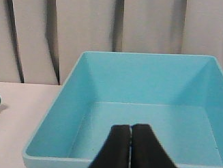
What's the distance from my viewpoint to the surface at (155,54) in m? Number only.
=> 0.578
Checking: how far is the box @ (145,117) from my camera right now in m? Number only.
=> 0.573
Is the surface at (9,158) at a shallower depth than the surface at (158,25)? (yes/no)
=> Yes
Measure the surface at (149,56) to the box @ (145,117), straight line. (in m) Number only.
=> 0.107
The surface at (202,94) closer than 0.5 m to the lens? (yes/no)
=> No
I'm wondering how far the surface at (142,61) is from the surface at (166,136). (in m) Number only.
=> 0.141
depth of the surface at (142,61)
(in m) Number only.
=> 0.585
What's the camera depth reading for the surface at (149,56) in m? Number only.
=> 0.580
